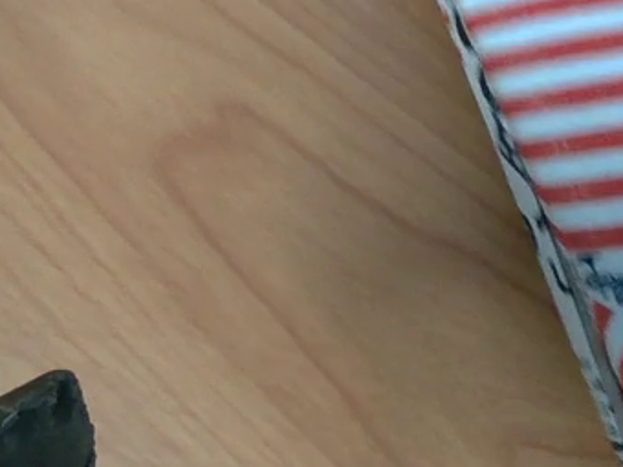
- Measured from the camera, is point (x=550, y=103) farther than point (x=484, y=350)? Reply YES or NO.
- NO
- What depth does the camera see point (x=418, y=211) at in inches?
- 6 inches
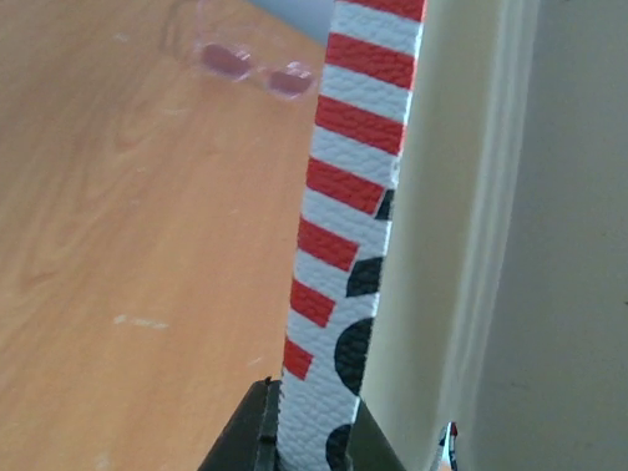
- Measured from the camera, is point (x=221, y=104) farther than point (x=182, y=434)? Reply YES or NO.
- YES
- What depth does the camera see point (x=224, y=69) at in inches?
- 21 inches
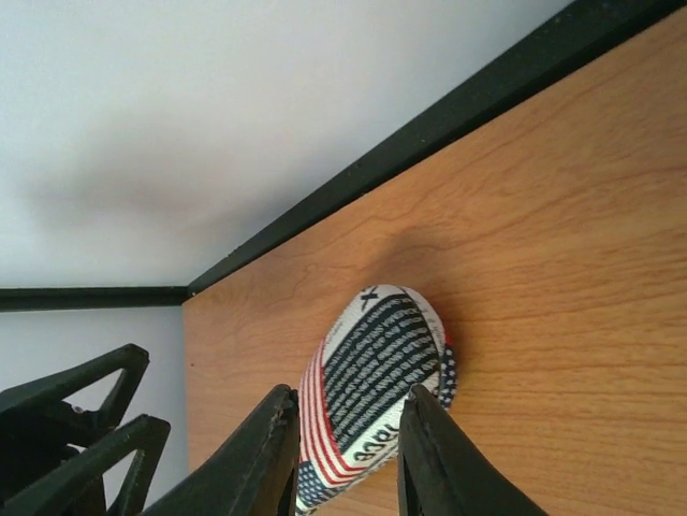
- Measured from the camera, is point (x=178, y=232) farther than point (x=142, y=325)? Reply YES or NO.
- NO
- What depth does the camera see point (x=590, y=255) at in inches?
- 5 inches
